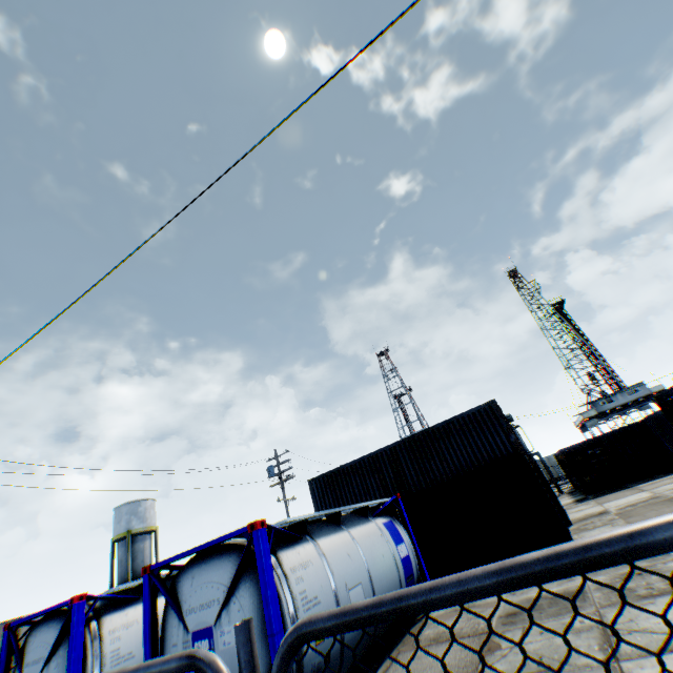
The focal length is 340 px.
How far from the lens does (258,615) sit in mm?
5203

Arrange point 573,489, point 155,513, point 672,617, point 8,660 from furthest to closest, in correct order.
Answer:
point 155,513
point 573,489
point 8,660
point 672,617

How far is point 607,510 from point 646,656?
527 inches

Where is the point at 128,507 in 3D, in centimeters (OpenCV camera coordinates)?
(-2286, 1880, 3703)

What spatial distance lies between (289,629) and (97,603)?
399 inches

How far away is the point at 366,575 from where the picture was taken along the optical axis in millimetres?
7441

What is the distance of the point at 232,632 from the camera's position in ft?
17.0

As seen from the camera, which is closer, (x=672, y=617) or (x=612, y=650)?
(x=612, y=650)

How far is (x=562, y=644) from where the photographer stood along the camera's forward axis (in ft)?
17.3

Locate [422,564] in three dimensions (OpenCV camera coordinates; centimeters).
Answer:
(255, 679, 1003)

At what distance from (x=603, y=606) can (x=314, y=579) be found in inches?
205

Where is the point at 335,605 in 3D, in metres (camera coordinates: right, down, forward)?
(-0.01, 4.95, 6.20)

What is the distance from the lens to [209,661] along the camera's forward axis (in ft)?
4.04

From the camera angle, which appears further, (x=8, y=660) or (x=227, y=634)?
(x=8, y=660)

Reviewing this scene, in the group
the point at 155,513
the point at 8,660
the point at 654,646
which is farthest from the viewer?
the point at 155,513

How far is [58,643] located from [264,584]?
5792mm

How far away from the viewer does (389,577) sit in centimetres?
822

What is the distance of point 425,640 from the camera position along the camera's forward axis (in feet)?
24.1

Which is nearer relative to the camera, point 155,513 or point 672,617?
point 672,617

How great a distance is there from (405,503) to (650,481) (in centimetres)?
1509

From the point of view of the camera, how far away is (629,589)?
20.8 feet

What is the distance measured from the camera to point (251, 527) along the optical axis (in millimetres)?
5570

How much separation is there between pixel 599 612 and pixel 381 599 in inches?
303
